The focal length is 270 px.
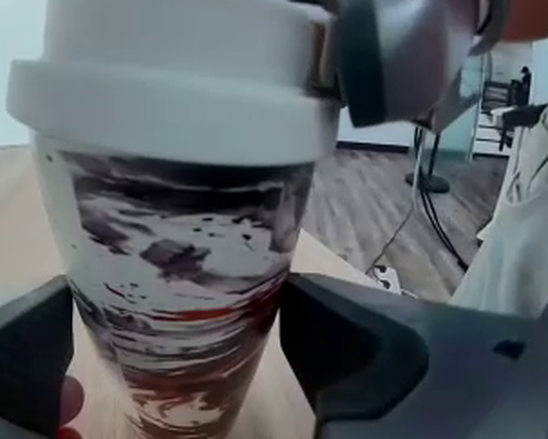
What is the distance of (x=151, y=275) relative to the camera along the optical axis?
2.58 inches

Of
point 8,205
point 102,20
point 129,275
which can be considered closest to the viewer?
point 102,20

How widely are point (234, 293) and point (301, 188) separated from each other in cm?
3.5

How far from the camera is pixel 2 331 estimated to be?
0.051m

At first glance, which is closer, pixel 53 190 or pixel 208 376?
pixel 53 190

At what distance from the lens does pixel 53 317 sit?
0.076 m

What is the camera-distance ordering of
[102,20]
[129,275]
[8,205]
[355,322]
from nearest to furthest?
[102,20], [129,275], [355,322], [8,205]

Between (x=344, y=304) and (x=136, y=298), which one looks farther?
(x=344, y=304)

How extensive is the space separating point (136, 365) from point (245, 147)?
0.091 meters

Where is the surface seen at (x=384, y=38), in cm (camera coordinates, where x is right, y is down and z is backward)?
(1.9, -2.7, -3.9)

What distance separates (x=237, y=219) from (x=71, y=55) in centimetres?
5.4

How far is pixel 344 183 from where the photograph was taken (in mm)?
2416

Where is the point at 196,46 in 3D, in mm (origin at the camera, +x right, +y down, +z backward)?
(-13, -33, -44)

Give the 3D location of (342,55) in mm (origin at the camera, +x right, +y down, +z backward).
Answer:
(13, -26, -41)

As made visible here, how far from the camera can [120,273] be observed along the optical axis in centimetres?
6.5

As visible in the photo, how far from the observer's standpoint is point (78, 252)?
64 mm

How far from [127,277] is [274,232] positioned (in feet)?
0.133

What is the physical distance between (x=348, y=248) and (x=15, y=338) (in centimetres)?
161.3

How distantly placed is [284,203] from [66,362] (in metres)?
0.103

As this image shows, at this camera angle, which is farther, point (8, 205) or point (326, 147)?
point (8, 205)

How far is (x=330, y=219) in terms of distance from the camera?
185.7 centimetres

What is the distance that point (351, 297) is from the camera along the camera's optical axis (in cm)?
9.5

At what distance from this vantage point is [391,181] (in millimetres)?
2572
